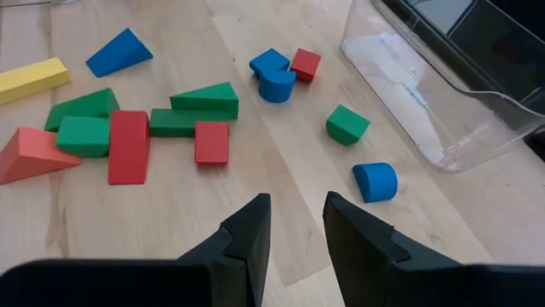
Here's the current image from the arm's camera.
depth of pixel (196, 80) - 0.313 m.
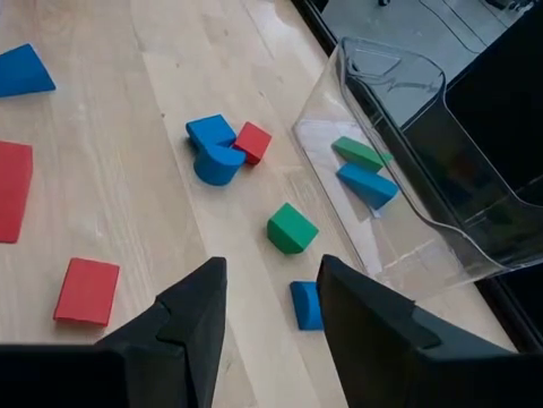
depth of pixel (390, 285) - 0.354 m.
